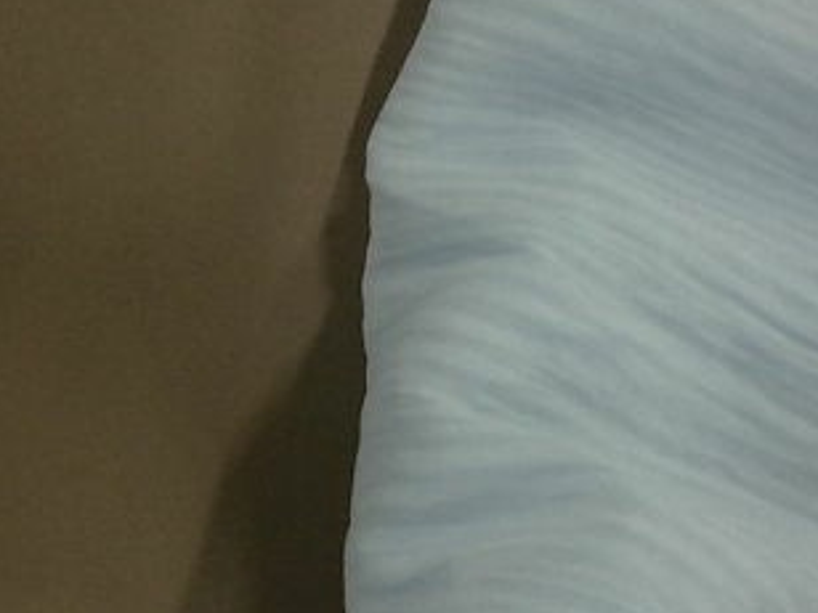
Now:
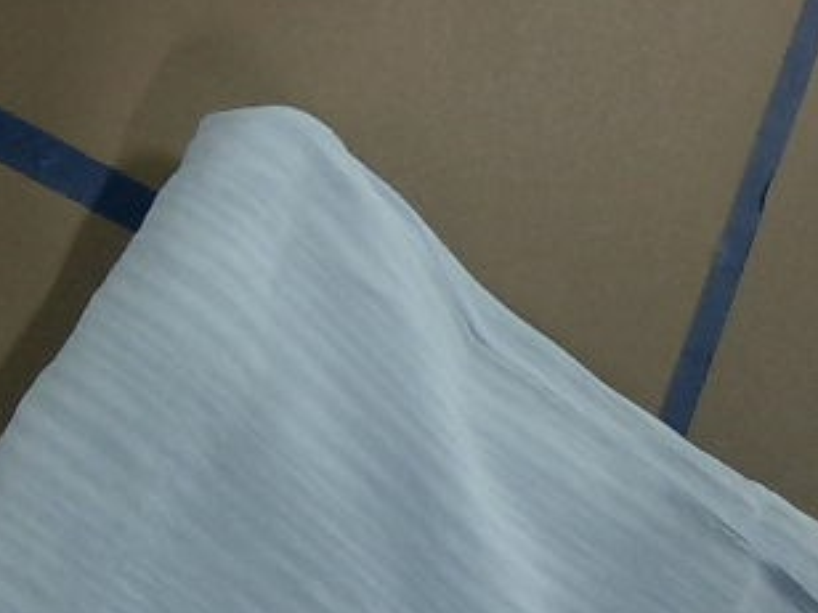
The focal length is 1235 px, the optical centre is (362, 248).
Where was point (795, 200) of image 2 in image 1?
out of view
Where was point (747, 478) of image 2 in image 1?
out of view
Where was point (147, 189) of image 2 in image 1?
out of view
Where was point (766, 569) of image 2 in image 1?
out of view
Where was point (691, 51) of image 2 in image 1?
out of view
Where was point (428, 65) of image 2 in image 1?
out of view
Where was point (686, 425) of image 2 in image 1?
out of view
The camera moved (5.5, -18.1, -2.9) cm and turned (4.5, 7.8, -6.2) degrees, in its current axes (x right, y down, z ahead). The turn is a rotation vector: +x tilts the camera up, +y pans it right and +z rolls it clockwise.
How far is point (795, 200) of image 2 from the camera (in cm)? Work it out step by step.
Match in image 1: out of view, so can't triangulate
Depth by eye ≈ 33.2 cm
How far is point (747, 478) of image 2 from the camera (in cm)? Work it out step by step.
Match in image 1: out of view, so can't triangulate
Depth by eye ≈ 32.1 cm
